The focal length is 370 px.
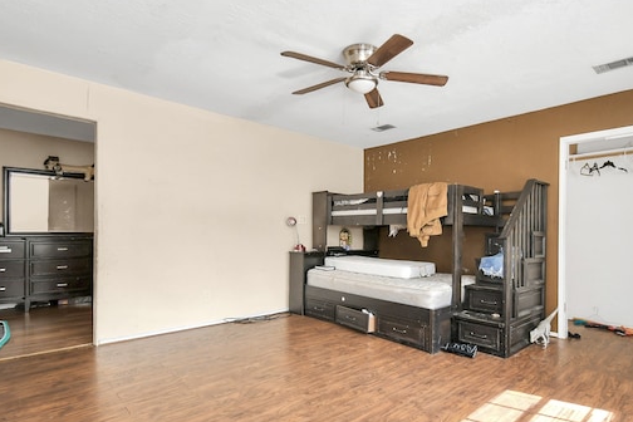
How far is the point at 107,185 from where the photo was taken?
4.05m

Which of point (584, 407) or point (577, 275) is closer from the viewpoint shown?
point (584, 407)

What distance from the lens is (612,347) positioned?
3.47 m

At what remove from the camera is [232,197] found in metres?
4.94

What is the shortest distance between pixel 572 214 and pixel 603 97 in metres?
1.58

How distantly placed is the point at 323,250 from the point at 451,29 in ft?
11.2

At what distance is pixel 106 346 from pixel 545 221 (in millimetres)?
4918

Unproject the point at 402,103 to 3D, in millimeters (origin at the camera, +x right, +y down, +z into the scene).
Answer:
(994, -1213, 4206)

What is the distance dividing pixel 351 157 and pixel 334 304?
2.71 meters

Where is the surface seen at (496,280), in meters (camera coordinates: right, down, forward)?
(1.88, 0.73, 3.66)

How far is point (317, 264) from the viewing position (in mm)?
5281

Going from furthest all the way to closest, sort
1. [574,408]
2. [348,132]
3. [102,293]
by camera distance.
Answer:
[348,132], [102,293], [574,408]

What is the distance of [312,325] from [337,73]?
2.90m

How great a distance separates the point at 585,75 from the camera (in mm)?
3306

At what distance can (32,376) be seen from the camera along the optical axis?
10.1 ft

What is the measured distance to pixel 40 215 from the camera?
19.3ft

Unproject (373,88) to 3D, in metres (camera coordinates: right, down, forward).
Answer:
(0.49, -1.02, 3.14)

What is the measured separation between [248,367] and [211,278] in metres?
1.76

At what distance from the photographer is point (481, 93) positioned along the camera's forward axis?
382cm

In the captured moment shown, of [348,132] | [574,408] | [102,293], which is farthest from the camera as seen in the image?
[348,132]

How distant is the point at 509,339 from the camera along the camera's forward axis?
3.31 m

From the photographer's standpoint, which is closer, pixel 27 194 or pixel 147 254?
pixel 147 254

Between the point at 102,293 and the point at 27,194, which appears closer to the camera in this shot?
the point at 102,293
